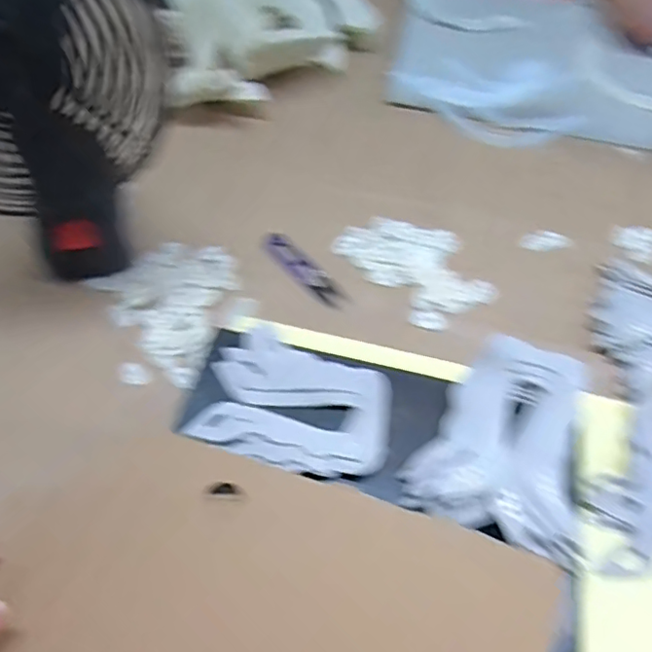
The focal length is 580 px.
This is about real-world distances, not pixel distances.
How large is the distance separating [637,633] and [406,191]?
0.427 m

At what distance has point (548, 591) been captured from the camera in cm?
36.4

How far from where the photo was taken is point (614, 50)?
0.756 m

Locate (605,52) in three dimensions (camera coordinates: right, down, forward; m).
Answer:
(0.362, -0.355, 0.753)

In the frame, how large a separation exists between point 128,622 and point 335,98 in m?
0.567

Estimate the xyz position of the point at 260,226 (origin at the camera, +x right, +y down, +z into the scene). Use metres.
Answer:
(-0.064, -0.097, 0.567)

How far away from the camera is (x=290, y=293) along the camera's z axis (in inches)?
20.91

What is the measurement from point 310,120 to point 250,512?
43.8 centimetres

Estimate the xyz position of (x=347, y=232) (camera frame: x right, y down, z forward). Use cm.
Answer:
(2.1, -9.2, 57.0)

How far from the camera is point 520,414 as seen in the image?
1.386ft

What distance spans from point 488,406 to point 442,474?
0.204 feet

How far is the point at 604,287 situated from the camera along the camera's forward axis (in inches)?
20.51

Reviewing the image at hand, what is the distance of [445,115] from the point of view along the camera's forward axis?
0.678 meters

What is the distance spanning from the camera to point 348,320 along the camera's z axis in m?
0.522

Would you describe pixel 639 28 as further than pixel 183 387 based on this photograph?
Yes

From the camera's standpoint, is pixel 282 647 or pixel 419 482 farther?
pixel 419 482

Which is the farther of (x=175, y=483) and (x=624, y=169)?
(x=624, y=169)

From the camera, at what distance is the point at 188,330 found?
50.5cm

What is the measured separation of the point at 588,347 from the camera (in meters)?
0.496

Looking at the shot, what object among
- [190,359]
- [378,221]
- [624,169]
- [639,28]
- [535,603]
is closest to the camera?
[535,603]

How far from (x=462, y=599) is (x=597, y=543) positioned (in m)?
0.115

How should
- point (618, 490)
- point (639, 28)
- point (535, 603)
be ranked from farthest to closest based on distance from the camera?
point (639, 28) → point (618, 490) → point (535, 603)

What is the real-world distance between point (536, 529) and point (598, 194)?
1.336 ft
